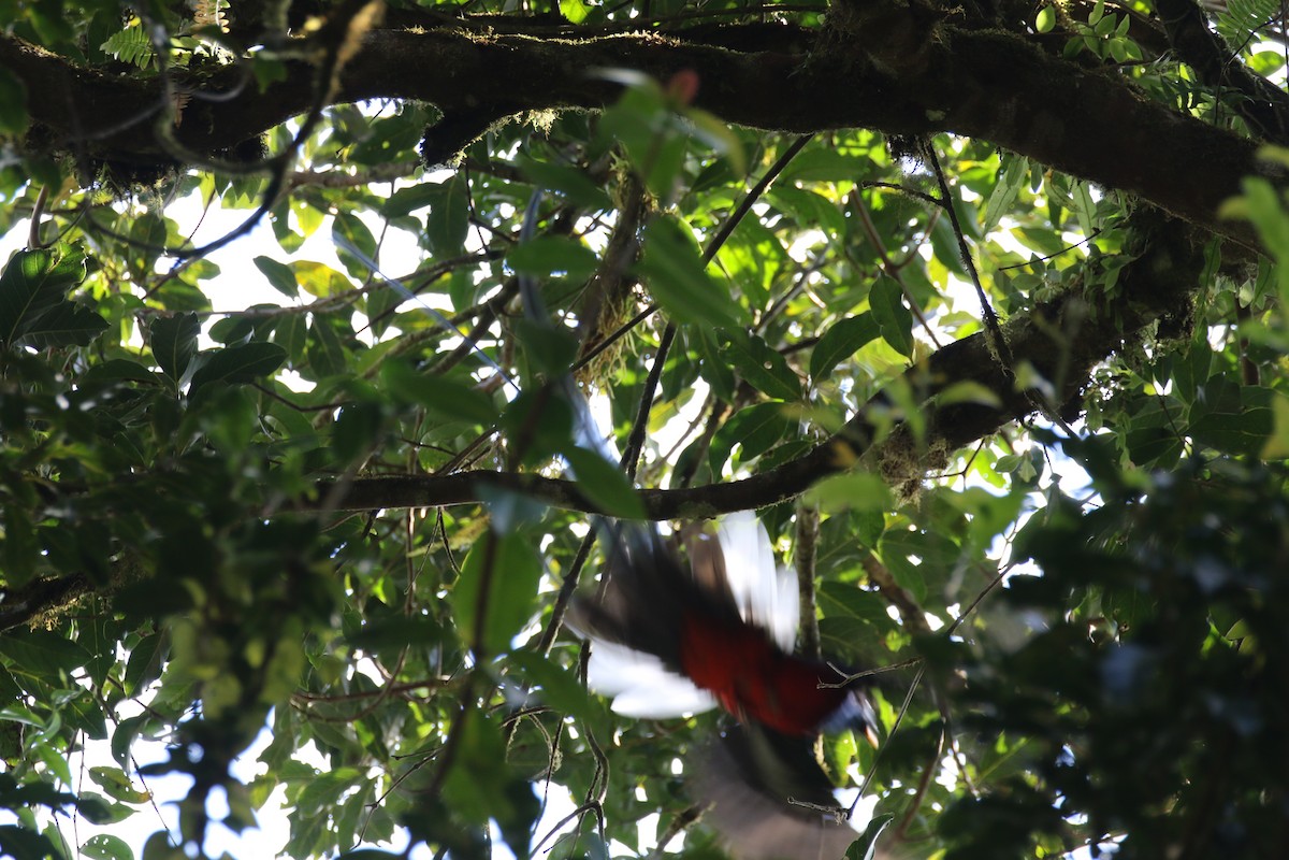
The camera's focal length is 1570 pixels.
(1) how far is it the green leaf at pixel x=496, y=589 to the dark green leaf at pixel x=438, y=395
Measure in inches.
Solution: Close to 6.2 inches.
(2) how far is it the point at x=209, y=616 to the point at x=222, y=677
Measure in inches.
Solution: Close to 1.9 inches.
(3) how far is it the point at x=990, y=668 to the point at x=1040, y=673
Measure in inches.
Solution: Close to 1.5 inches.
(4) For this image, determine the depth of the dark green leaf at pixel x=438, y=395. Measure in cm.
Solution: It's about 121.3 centimetres away.
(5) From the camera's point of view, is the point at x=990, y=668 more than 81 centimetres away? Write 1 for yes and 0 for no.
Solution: 1
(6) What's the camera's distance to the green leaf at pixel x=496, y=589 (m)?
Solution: The camera is 1.183 metres from the green leaf at pixel x=496, y=589.
